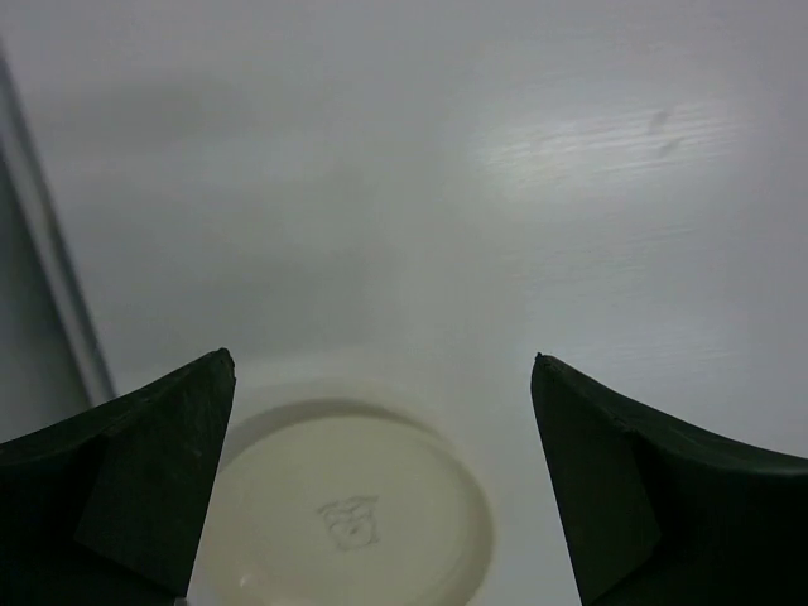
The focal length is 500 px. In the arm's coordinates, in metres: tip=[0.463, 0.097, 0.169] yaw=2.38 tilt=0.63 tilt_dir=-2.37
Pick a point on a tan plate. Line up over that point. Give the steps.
Tan plate: pixel (349, 508)
Going straight down, the gripper lands at: (389, 275)
Offset right in the picture ≈ -0.031 m
Offset up in the picture ≈ -0.163 m
Picture right, in the arm's axes = (cos(yaw), sin(yaw)) = (cos(2.38), sin(2.38)) = (-0.724, 0.690)
Picture up, in the arm's axes = (-sin(yaw), cos(yaw)) = (-0.690, -0.724)
Move = offset right × picture right + offset up × picture up = -0.031 × (-0.724, 0.690) + (-0.163) × (-0.690, -0.724) = (0.135, 0.097) m
New position = tip + move = (0.463, 0.097) + (0.135, 0.097) = (0.598, 0.194) m
Distance to move = √(0.135² + 0.097²) = 0.166 m
Lined up to begin with (within 0.02 m)? 0.166 ≥ 0.02, so no
